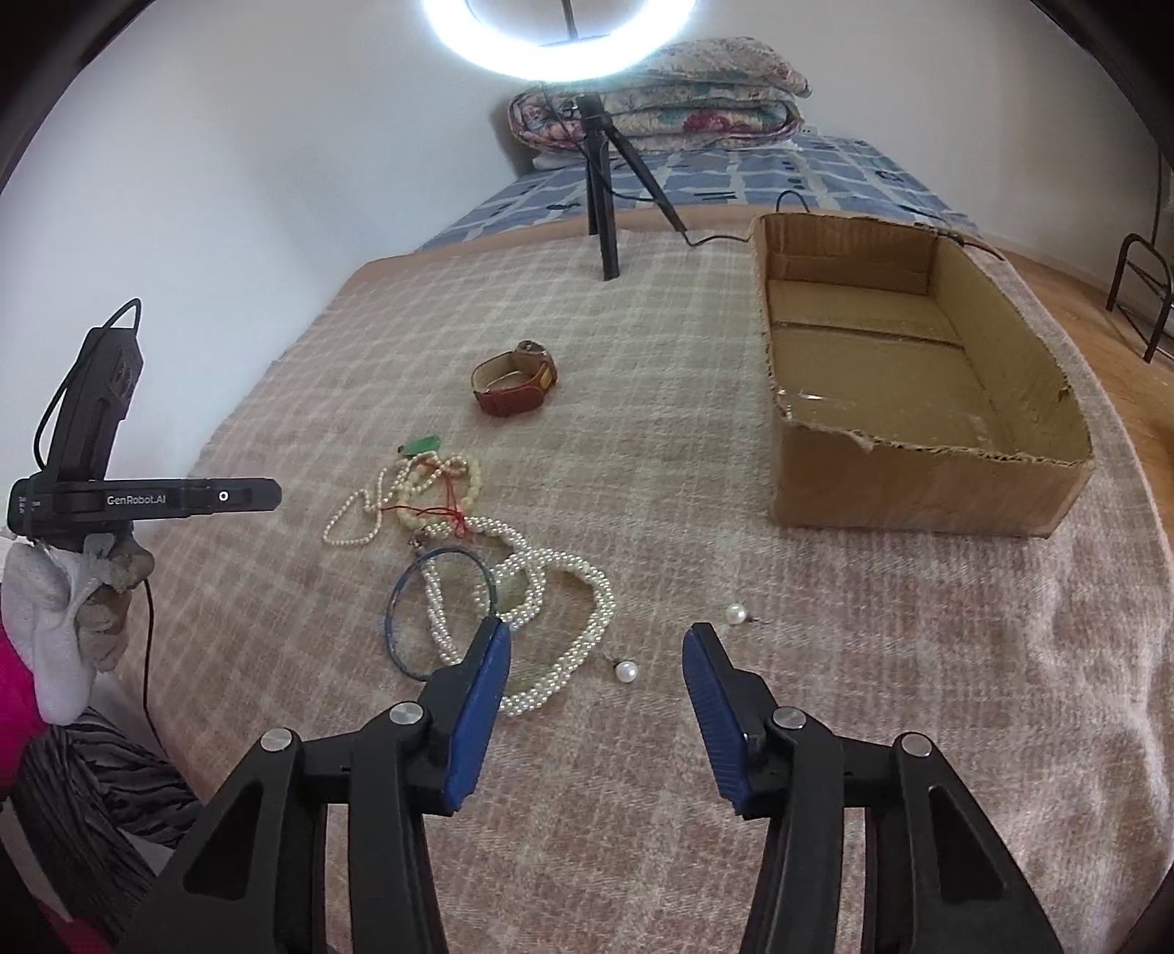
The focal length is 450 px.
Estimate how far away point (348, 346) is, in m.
0.457
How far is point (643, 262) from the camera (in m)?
0.396
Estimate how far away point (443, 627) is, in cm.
20.8
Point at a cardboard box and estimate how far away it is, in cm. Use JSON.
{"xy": [923, 409], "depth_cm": 20.8}
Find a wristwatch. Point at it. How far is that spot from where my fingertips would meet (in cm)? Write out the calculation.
Where the fingertips would meet: pixel (594, 635), depth ≈ 12.9 cm
Wristwatch: pixel (527, 365), depth ≈ 31.1 cm
Forward = object depth − fingertip depth = 31.1 − 12.9 = 18.2 cm
Right of the fingertips ≈ -4.6 cm
Down from the fingertips ≈ -14.0 cm
Distance = √(forward² + right² + down²) = √(18.2² + (-4.6)² + (-14.0)²) = 23.4 cm
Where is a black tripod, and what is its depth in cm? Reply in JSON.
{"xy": [596, 124], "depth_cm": 32.1}
